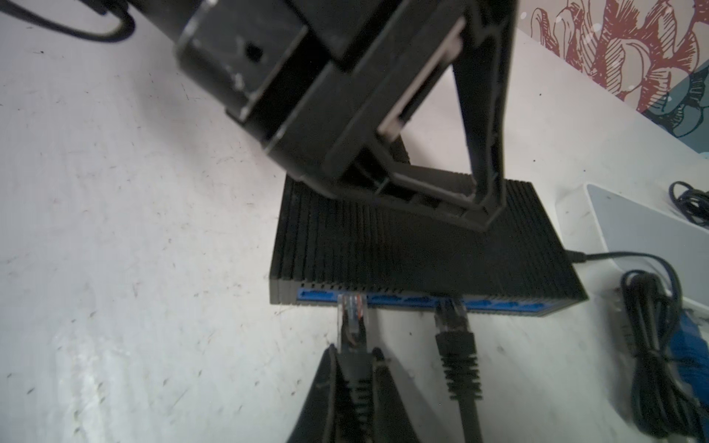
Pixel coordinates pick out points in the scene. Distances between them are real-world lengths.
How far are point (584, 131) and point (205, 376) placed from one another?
0.370m

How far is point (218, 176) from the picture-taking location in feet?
0.443

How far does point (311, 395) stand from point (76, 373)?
82 millimetres

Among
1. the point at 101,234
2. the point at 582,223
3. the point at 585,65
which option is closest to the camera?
the point at 101,234

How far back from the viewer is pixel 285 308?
0.108m

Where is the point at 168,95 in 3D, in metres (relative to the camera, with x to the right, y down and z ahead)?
(-0.118, -0.073, 0.158)

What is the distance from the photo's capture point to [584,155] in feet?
0.768

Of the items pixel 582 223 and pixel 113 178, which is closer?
pixel 113 178

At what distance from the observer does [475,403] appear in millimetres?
104

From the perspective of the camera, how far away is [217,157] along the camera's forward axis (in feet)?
0.464

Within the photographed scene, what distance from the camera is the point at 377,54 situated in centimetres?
4.6

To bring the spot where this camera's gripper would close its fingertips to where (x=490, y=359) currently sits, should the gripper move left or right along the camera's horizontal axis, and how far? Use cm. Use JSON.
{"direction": "right", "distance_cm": 6.5}

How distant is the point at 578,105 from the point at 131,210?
1.413ft

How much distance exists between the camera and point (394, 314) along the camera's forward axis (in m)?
0.116

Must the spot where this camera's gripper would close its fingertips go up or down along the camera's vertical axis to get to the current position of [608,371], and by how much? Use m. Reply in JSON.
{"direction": "down", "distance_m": 0.022}

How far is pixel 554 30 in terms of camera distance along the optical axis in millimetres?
402

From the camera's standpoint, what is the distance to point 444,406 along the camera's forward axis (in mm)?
101

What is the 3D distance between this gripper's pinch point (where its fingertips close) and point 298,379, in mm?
21

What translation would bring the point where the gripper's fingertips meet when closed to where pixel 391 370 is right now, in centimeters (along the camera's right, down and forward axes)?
(1.7, 0.9, 0.9)

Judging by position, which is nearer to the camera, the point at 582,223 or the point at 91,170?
the point at 91,170

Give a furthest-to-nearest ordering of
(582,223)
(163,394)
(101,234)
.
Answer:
(582,223)
(101,234)
(163,394)

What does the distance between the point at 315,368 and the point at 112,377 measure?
6.9cm

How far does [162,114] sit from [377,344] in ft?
0.562

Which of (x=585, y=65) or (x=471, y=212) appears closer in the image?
(x=471, y=212)

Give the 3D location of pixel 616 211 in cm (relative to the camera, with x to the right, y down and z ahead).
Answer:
(17.0, -0.4, 16.0)

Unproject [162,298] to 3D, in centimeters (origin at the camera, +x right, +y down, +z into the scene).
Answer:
(-7.7, 3.0, 10.0)

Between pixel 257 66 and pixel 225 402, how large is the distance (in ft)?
0.330
